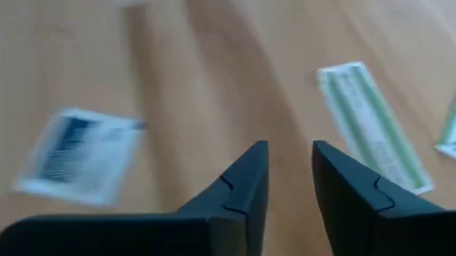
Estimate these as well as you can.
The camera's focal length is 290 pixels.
If a cursor that belongs on the small white packet at pixel (74, 171) sat on the green-and-white strip packet at pixel (379, 147) instead, which way would it be off, right or left?
Answer: right
If this image had been mistakenly mirrored left-to-right, on which side of the small white packet at pixel (74, 171) would the green-and-white strip packet at pixel (379, 147) appear, right or left?
Answer: left
